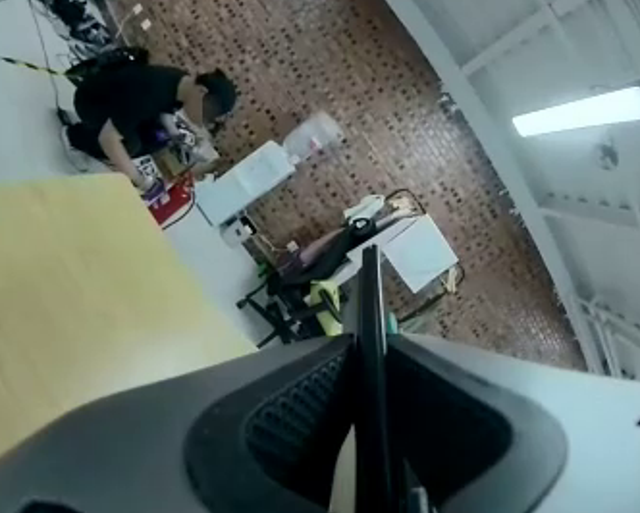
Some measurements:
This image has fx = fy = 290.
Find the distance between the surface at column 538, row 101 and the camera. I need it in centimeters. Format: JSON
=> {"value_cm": 182.0}
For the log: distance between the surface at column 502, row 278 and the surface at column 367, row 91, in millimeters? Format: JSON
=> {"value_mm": 2440}
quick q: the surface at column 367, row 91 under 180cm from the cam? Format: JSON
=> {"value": false}
